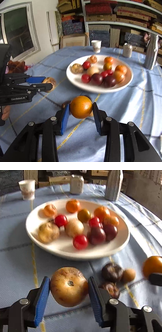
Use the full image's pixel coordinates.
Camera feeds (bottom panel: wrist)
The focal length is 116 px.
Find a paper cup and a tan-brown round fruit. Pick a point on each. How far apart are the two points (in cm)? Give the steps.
Paper cup: at (27, 189), depth ≈ 41.2 cm
Tan-brown round fruit: at (68, 287), depth ≈ 11.2 cm
Gap across the image ≈ 33.9 cm
Depth gap = 41.2 - 11.2 = 30.0 cm
Straight-line distance = √(gap across the image² + depth gap²) = √(33.9² + 30.0²) = 45.3 cm
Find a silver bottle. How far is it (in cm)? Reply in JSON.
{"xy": [113, 180], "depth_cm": 41.3}
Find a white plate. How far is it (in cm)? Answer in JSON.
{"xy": [107, 255], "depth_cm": 19.4}
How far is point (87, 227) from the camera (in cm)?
29.9
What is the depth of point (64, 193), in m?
0.510
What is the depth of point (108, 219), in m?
0.263
